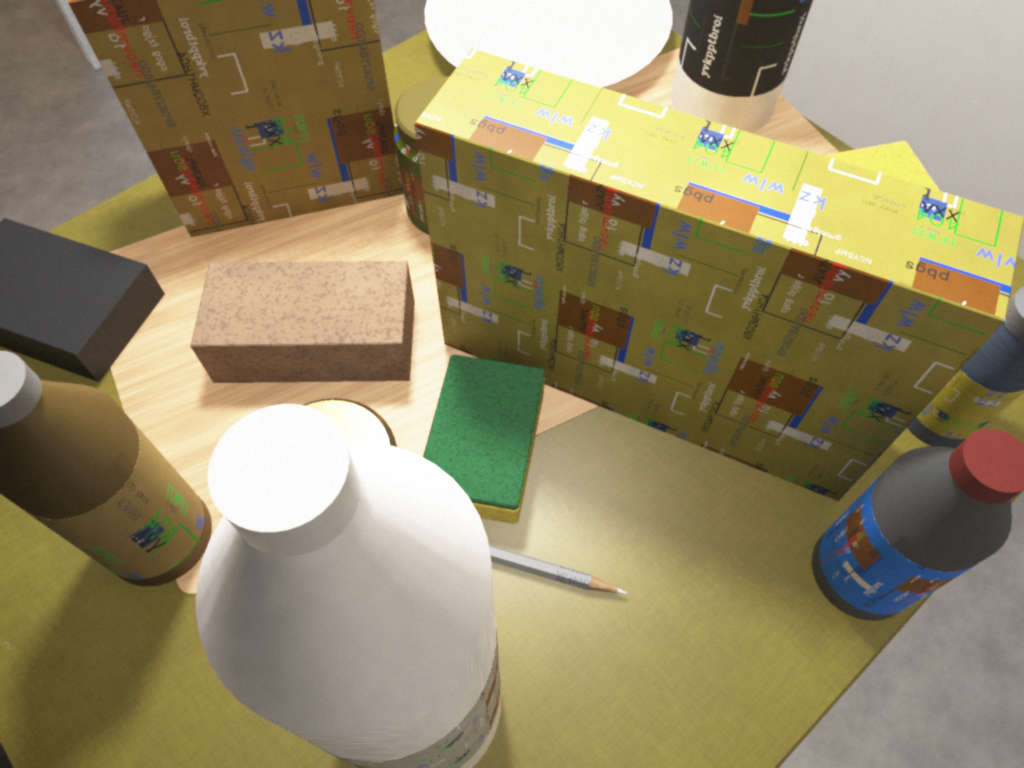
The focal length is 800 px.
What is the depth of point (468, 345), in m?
0.54
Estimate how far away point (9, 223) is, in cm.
56.8
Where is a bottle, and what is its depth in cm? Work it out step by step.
Location: (96, 478)
Edges: (49, 528), (127, 416)
Span in pixels = √((127 - 49)² + (528 - 416)²) = 136 px
True span ≈ 6.5 cm
Distance = focal length · true span / span in pixels = 800 · 6.5 / 136 = 38.2 cm
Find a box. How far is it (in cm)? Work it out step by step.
Location: (702, 270)
Edges: (425, 204), (961, 368)
Span in pixels = √((961 - 425)² + (368 - 204)²) = 561 px
True span ≈ 27.6 cm
Distance = focal length · true span / span in pixels = 800 · 27.6 / 561 = 39.4 cm
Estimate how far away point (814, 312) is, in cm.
37.2
